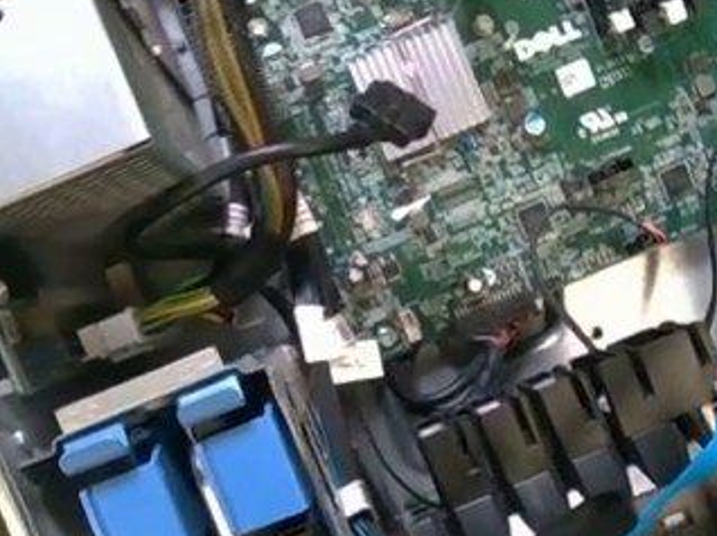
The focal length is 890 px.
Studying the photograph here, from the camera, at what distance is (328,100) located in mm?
362

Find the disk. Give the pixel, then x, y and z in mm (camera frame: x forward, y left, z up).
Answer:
(260, 476), at (221, 25, -53)

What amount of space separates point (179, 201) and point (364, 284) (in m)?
0.106

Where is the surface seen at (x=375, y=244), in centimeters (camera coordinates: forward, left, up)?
(36.2, -0.7, 0.9)

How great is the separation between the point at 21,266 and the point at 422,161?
17.1cm

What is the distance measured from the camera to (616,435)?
11.40 inches

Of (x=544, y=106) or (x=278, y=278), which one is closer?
(x=278, y=278)

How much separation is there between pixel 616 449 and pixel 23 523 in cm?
18.4

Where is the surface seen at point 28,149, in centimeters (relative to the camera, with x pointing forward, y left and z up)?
(21.2, 7.9, 2.8)

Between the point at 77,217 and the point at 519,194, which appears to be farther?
the point at 519,194

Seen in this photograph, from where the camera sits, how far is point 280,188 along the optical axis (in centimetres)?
28.6

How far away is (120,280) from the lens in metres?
0.345

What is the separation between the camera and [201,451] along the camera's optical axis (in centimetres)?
21.9

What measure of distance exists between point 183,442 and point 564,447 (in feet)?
0.412

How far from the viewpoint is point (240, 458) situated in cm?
22.1

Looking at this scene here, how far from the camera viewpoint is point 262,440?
22.2 cm

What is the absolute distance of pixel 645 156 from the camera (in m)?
0.366
